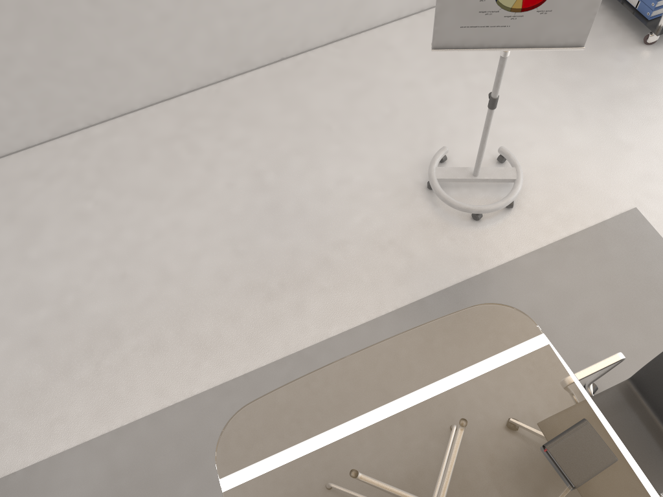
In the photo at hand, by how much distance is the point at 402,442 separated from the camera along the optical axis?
6.69ft

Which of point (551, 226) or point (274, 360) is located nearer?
point (274, 360)

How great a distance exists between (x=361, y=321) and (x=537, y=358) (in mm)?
1091

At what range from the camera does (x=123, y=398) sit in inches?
116

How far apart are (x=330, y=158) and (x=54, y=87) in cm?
178

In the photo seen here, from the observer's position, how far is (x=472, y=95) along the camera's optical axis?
12.6ft

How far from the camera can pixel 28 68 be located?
3.43 m

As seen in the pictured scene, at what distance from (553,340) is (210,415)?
1776 millimetres

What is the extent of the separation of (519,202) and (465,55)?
49.9 inches

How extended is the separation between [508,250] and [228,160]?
1812mm

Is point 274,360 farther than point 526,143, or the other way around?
point 526,143

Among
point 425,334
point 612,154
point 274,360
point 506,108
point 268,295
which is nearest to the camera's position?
point 425,334

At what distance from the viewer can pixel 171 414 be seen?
2.88 meters

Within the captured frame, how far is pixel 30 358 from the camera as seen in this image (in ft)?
10.1

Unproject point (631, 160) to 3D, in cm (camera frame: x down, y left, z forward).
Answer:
(-53, -181, 347)

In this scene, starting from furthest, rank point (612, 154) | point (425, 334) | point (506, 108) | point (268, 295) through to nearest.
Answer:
point (506, 108)
point (612, 154)
point (268, 295)
point (425, 334)

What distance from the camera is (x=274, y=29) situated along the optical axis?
12.8 ft

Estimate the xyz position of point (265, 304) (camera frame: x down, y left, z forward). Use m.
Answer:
(0.31, 0.36, 3.15)

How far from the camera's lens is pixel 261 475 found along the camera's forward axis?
2.02 metres

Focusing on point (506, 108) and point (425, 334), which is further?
point (506, 108)

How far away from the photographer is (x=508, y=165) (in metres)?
3.51

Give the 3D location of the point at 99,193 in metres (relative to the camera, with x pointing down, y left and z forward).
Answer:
(-0.35, 1.47, 3.63)

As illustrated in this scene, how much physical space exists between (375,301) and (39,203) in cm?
222
